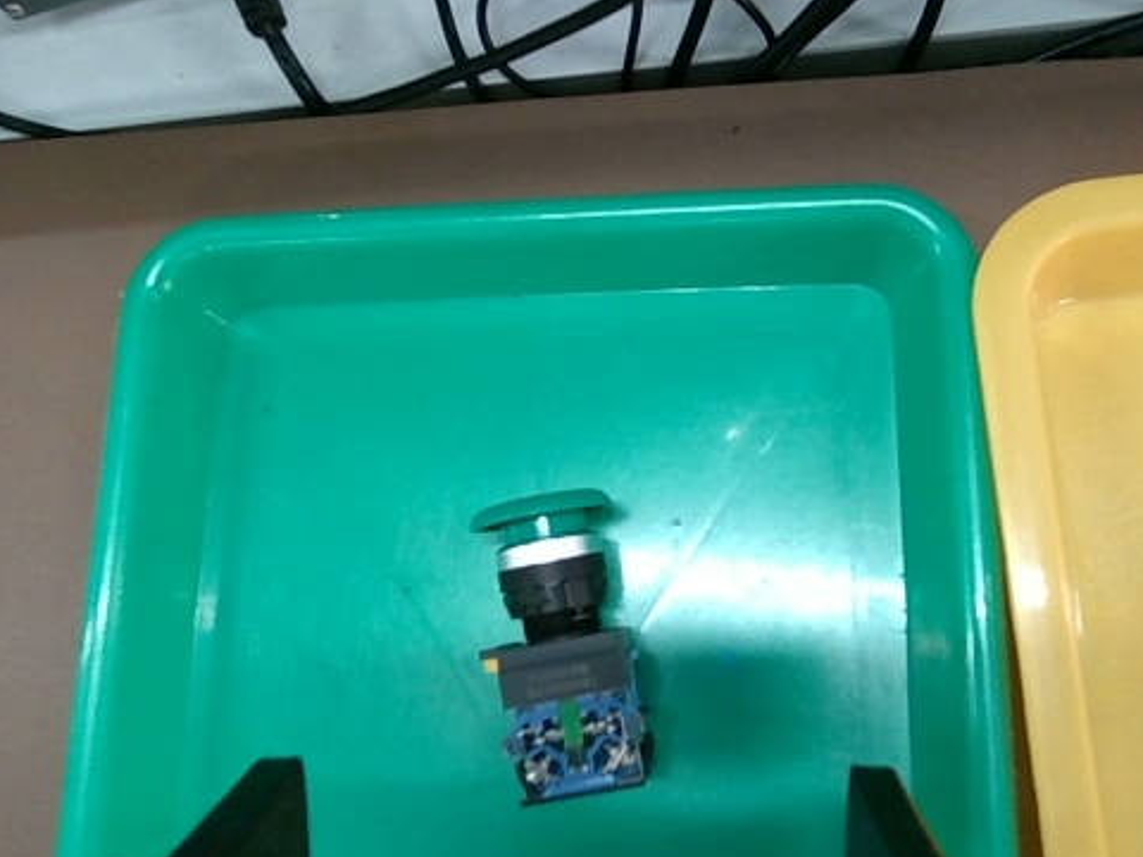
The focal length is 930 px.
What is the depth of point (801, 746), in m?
0.255
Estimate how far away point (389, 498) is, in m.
0.283
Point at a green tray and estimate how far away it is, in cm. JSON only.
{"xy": [739, 360], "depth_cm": 28.0}
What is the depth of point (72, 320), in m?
0.308
